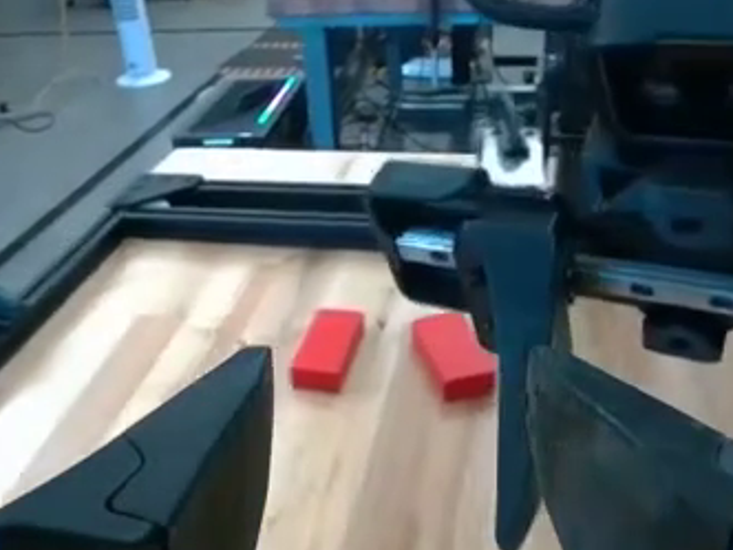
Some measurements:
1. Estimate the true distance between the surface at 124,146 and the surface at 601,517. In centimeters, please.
319.3 cm.
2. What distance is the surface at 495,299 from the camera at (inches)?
7.3 in.
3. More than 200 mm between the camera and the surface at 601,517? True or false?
False.
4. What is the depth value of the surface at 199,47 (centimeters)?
430.2 cm.
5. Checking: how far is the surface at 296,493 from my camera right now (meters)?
0.346 m.
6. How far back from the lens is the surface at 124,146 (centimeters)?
303.6 cm.
